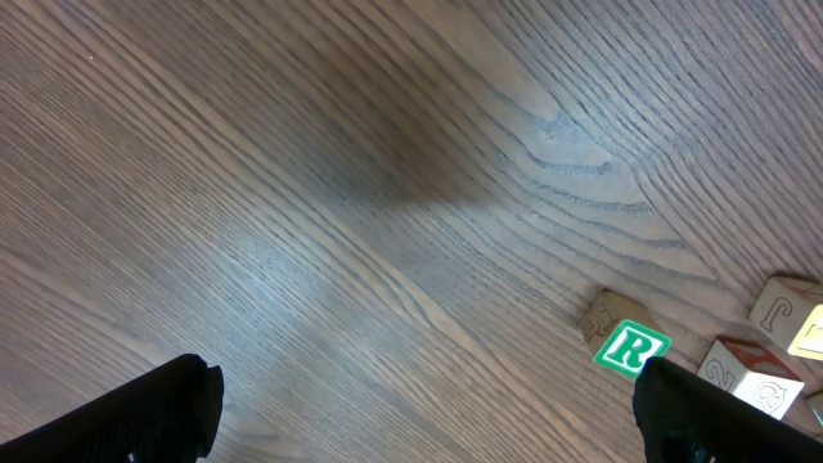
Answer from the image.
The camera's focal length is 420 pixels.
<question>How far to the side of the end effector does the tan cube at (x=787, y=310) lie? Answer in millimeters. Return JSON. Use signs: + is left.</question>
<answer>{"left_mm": -192}</answer>
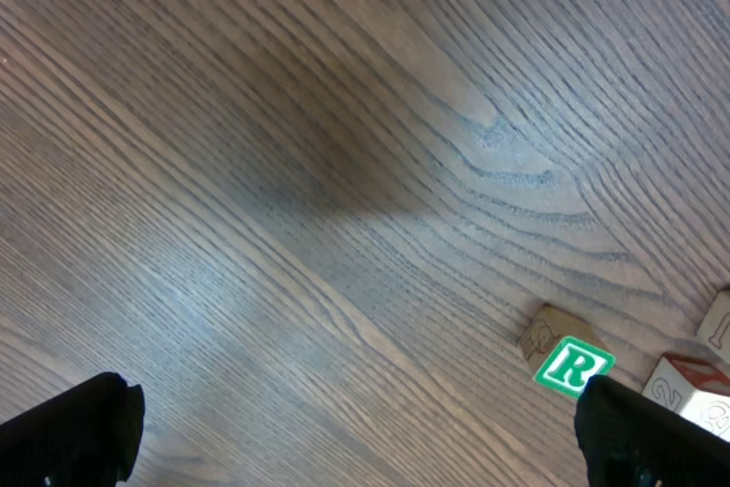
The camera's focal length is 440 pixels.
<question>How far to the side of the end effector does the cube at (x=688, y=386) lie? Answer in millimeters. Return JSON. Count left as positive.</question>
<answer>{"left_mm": -177}</answer>
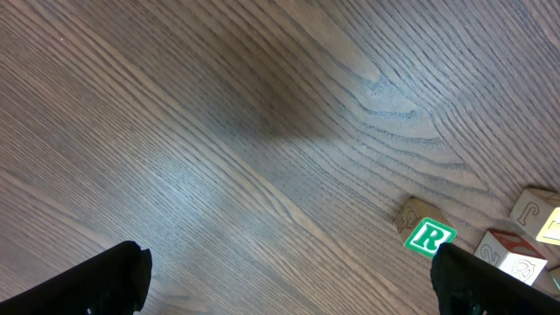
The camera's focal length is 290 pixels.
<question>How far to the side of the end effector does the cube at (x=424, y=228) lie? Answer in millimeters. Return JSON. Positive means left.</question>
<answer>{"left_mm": -109}</answer>
